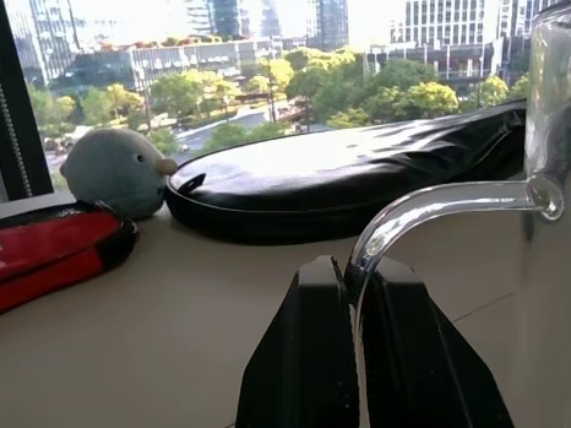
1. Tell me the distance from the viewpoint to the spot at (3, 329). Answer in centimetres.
I'd say 23.4 cm.
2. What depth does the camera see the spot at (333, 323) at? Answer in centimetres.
7.1 cm, roughly.
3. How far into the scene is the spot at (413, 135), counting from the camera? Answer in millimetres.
398 mm from the camera.
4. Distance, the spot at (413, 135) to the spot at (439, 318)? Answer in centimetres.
roughly 34.7 cm
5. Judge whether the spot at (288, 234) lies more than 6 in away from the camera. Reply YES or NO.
YES
